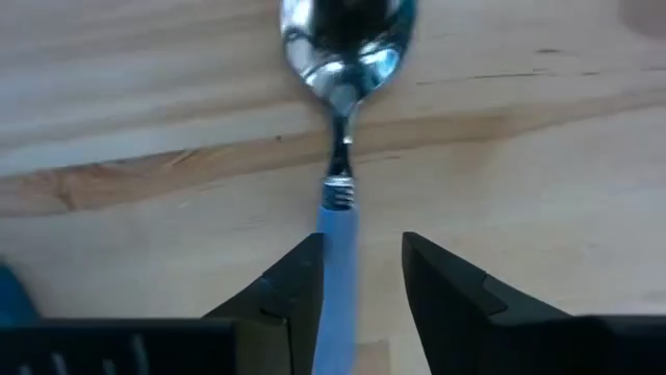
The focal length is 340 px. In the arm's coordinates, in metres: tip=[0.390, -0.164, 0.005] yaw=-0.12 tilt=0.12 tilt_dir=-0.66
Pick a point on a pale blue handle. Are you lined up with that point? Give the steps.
Pale blue handle: pixel (336, 222)
Spot straight below the gripper: (361, 234)
Error right in the image ≈ -0.010 m
Error up in the image ≈ 0.006 m
Image right, in the arm's axes = (cos(yaw), sin(yaw)) = (cos(-0.12), sin(-0.12)) = (0.993, -0.120)
Image up, in the arm's axes = (-sin(yaw), cos(yaw)) = (0.120, 0.993)
Move = error right × image right + error up × image up = -0.010 × (0.993, -0.120) + 0.006 × (0.120, 0.993) = (-0.009, 0.007) m
Target = tip + move = (0.390, -0.164) + (-0.009, 0.007) = (0.381, -0.157) m
Distance to move = √((-0.009)² + 0.007²) = 0.011 m
Lined up (within 0.02 m)? 0.011 < 0.02, so yes
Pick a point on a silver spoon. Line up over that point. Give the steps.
Silver spoon: pixel (346, 35)
Spot straight below the gripper: (361, 234)
Error right in the image ≈ -0.007 m
Error up in the image ≈ 0.063 m
Image right, in the arm's axes = (cos(yaw), sin(yaw)) = (cos(-0.12), sin(-0.12)) = (0.993, -0.120)
Image up, in the arm's axes = (-sin(yaw), cos(yaw)) = (0.120, 0.993)
Move = error right × image right + error up × image up = -0.007 × (0.993, -0.120) + 0.063 × (0.120, 0.993) = (0.001, 0.063) m
Target = tip + move = (0.390, -0.164) + (0.001, 0.063) = (0.391, -0.101) m
Distance to move = √(0.001² + 0.063²) = 0.063 m
Lined up before the move (within 0.02 m)? 0.063 ≥ 0.02, so no
